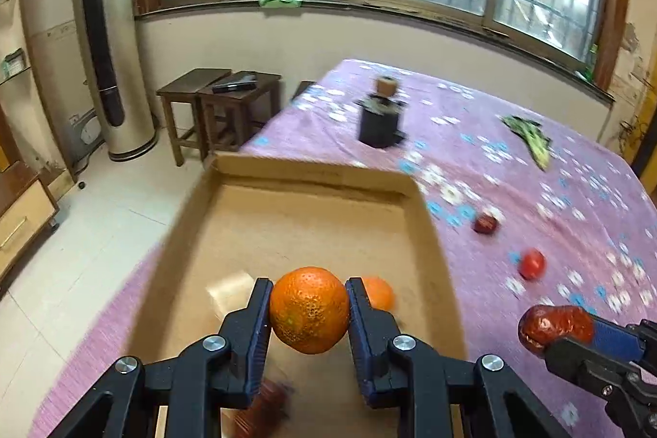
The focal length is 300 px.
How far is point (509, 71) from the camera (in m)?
1.00
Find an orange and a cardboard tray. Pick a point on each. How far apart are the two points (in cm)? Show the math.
Orange: pixel (307, 301), depth ≈ 9.7 cm
Cardboard tray: pixel (259, 216), depth ≈ 27.0 cm
Offset in the image plane ≈ 5.1 cm
Depth offset = 27.0 - 9.7 = 17.3 cm
Distance = √(offset in the image plane² + depth offset²) = √(5.1² + 17.3²) = 18.0 cm
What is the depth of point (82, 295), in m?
0.95
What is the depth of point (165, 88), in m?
1.29
